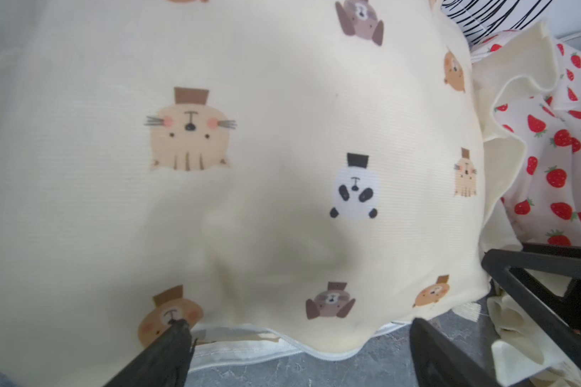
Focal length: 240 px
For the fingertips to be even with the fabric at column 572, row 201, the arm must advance 5.1 inches.
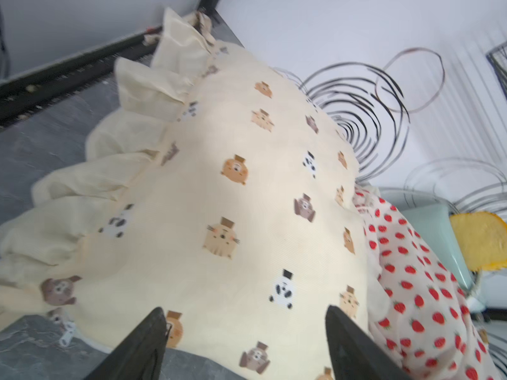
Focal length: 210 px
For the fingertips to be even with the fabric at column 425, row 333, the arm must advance 5.3 inches.
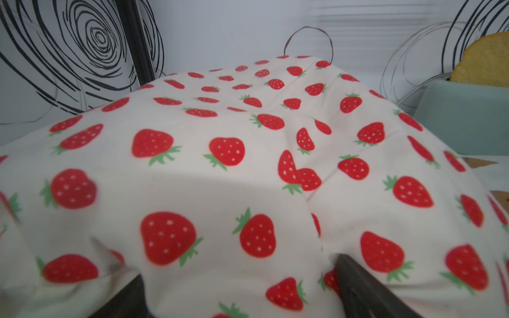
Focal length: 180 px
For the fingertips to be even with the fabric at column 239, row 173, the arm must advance 0.6 inches.
